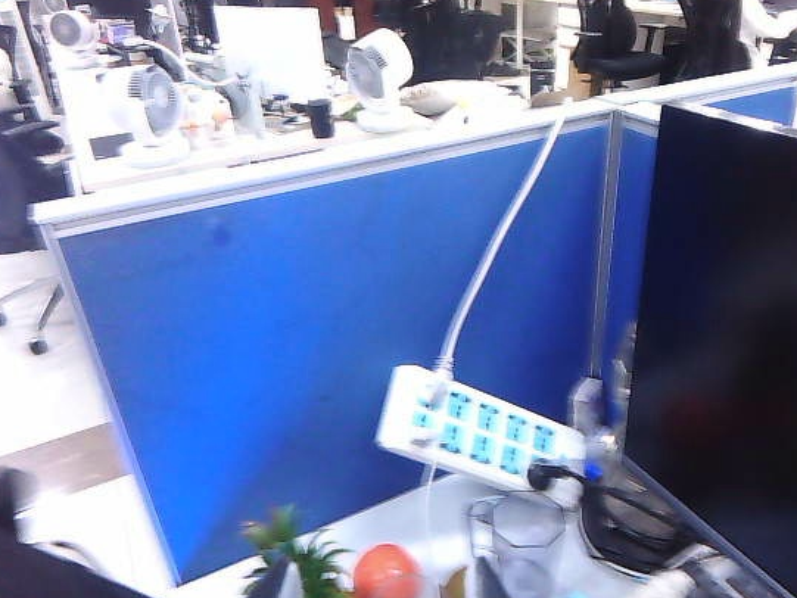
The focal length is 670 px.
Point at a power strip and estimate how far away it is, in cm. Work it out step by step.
Pixel: (478, 436)
Opposite edges: (467, 472), (494, 398)
Size in pixels = √((494 - 467)² + (472 - 398)²) = 79 px
Real size ≈ 9.7 cm
Distance from the camera = focal length × real size / size in pixels = 670 × 9.7 / 79 = 82.3 cm
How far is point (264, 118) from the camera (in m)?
2.36
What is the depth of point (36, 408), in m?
2.19
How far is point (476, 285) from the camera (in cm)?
76.0
